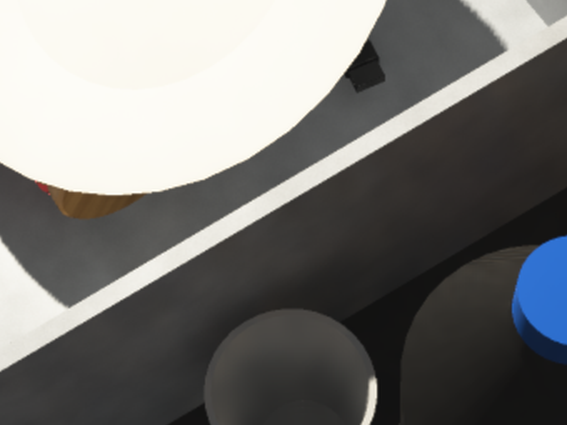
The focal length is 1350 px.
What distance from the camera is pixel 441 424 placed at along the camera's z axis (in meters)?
0.405

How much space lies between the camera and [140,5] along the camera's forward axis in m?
0.647

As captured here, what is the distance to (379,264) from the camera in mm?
638

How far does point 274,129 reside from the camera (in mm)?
599

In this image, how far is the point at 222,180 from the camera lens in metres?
0.711

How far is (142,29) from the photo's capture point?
2.114 feet

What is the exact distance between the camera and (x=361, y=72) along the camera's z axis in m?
0.719

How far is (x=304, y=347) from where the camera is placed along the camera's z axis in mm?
603
